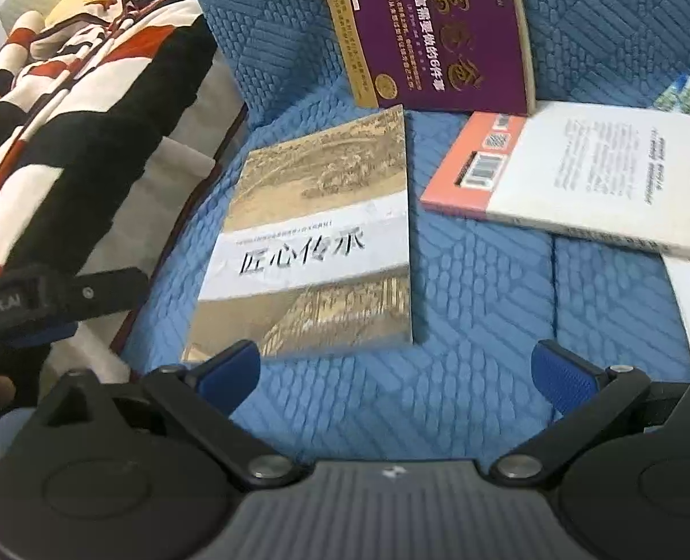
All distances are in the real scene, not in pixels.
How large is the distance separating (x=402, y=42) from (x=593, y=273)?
28.2 cm

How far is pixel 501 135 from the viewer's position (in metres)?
0.327

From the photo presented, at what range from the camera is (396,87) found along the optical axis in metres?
0.410

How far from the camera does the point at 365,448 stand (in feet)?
0.797

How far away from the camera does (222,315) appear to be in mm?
341

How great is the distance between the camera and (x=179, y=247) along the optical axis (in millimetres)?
433

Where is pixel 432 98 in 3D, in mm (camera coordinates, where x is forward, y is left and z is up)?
(388, -85, 181)

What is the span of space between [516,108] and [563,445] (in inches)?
13.43

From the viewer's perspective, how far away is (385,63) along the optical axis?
0.397 metres

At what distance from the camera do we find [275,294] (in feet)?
1.087

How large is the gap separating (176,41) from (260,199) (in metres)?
0.276

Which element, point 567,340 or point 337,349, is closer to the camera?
point 567,340

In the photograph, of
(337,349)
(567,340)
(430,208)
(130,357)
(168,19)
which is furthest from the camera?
(168,19)

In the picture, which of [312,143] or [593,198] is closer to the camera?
[593,198]

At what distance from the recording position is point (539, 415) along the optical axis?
0.691ft

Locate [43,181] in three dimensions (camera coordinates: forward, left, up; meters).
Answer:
(0.340, 0.306, 0.090)

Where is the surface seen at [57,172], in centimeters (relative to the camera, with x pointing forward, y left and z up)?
(34.8, 29.5, 9.9)

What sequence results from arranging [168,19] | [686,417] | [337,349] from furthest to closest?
1. [168,19]
2. [337,349]
3. [686,417]

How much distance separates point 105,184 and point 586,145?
1.468 feet

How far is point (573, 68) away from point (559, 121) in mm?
64

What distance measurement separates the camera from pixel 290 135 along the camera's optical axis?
475 mm

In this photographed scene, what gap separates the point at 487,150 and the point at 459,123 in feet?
0.236

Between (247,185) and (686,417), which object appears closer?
(686,417)
